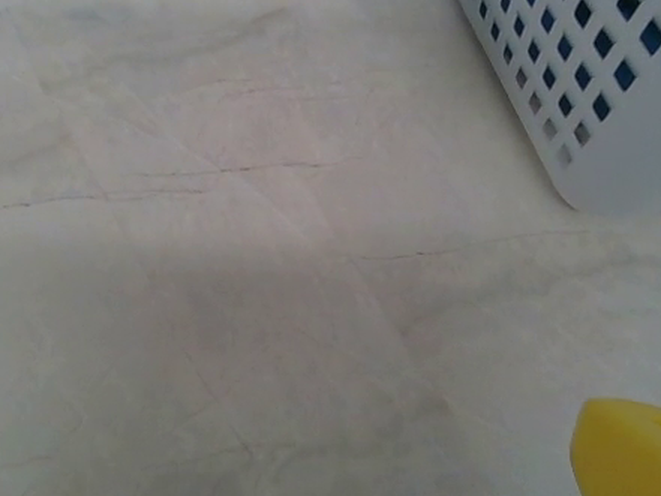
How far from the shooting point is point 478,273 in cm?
19.0

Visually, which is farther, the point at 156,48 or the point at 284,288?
the point at 156,48

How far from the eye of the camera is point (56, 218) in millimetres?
165

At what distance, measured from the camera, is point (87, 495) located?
0.139 metres

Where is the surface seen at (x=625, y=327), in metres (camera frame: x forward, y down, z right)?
(0.194, 0.024, 0.091)

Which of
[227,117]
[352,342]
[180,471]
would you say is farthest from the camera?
[227,117]

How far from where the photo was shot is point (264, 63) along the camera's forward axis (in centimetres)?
20.5

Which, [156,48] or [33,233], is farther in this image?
[156,48]

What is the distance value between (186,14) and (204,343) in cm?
12.3

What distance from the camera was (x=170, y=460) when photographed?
14.7 cm

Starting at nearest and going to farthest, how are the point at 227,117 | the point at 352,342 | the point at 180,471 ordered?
the point at 180,471 → the point at 352,342 → the point at 227,117

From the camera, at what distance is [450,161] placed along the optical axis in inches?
8.10

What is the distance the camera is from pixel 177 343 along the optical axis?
15.9 cm

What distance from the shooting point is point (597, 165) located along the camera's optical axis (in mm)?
179

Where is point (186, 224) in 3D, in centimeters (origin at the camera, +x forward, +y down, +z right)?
(17.4, -0.7, -4.3)

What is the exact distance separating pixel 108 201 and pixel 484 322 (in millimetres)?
119

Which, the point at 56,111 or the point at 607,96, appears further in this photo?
the point at 56,111

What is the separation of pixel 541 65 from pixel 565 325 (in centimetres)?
8.0

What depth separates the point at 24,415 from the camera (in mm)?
142

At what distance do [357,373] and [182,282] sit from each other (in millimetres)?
56

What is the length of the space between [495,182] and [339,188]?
0.181ft

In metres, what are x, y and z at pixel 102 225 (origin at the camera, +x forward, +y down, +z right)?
(0.167, -0.006, -0.067)

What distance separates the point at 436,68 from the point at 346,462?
5.66 inches
